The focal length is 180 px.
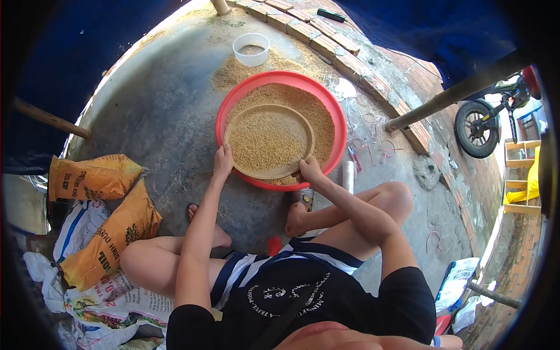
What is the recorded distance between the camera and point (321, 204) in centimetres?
70.8

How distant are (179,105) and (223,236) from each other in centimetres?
64.2

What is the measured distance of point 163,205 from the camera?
663 millimetres

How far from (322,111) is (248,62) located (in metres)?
0.442

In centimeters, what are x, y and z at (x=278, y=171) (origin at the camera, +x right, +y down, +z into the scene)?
(-0.1, -0.6, 49.1)

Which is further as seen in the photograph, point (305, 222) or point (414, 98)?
point (414, 98)

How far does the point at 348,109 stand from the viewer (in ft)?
2.526

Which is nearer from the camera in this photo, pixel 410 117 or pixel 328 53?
pixel 410 117

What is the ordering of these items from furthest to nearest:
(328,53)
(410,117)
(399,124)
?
(328,53) > (399,124) > (410,117)

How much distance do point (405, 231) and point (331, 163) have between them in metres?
0.575

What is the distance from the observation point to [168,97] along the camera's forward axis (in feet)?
2.420

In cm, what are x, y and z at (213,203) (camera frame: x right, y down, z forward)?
(-16.1, 7.2, 42.4)

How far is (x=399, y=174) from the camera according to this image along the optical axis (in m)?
0.740

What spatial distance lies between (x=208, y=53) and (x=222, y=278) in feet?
3.452

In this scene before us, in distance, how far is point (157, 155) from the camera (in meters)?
0.698

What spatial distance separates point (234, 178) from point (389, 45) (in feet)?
2.446

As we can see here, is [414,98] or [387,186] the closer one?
[387,186]

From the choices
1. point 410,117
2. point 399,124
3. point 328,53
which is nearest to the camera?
point 410,117

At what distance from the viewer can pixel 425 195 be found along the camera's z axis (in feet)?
2.392

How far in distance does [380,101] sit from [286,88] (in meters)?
0.497

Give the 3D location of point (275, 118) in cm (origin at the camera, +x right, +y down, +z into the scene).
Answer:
(-1.0, -18.5, 57.5)

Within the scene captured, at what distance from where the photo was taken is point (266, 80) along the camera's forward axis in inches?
26.15

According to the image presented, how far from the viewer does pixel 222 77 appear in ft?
2.410
